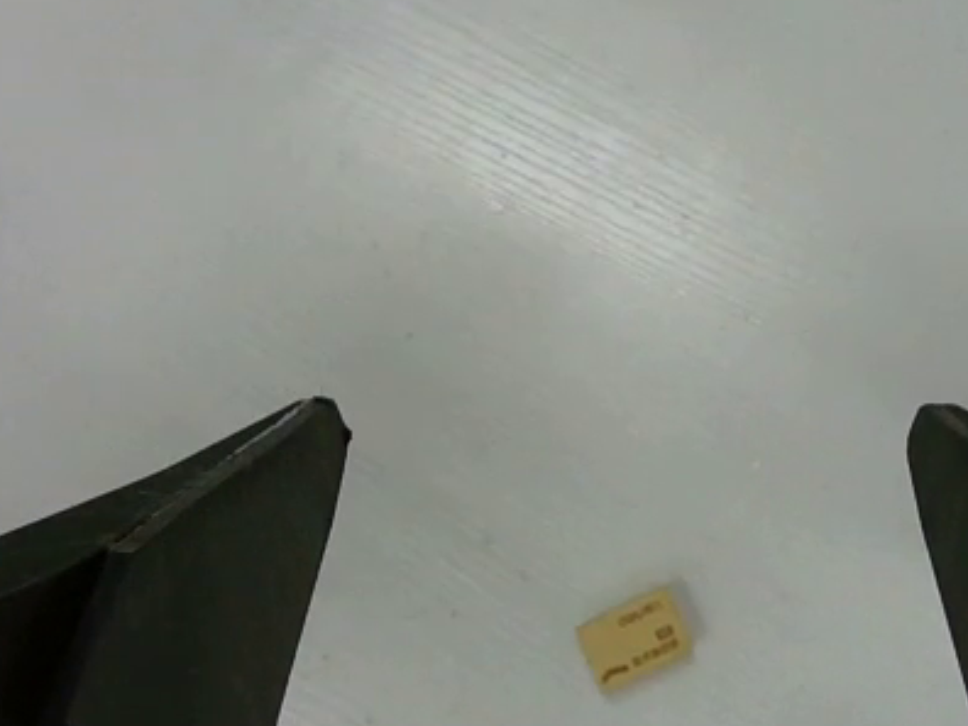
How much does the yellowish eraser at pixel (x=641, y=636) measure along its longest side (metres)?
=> It's 0.032 metres long.
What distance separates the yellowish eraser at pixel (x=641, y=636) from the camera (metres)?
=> The yellowish eraser at pixel (x=641, y=636) sits about 0.301 metres away.
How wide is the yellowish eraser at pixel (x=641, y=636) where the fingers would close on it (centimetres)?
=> About 2.1 centimetres.
